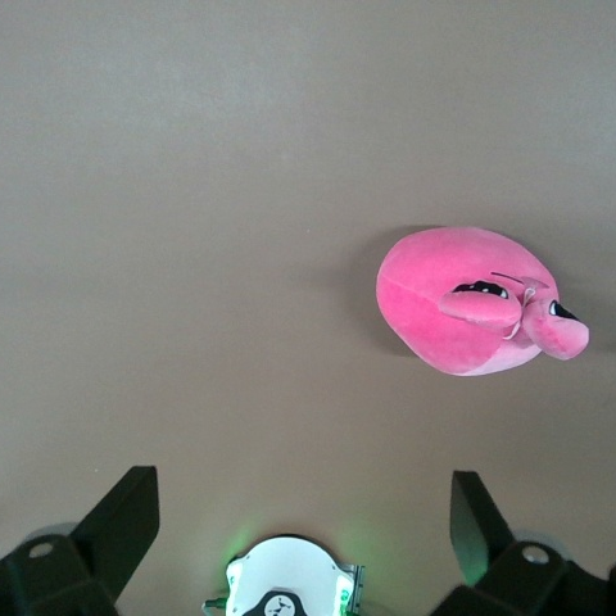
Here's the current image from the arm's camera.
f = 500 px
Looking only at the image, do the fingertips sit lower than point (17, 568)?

No.

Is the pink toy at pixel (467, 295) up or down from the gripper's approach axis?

For pointing at the pink toy at pixel (467, 295), the required vertical shift in the tool frame is up.

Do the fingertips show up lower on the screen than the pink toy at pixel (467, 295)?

Yes.

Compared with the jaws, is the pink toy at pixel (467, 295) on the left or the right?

Relative to the gripper, the pink toy at pixel (467, 295) is on the right.

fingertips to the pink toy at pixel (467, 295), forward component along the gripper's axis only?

Measured along the approach axis, the fingertips are short of the pink toy at pixel (467, 295) by 0.242 metres.

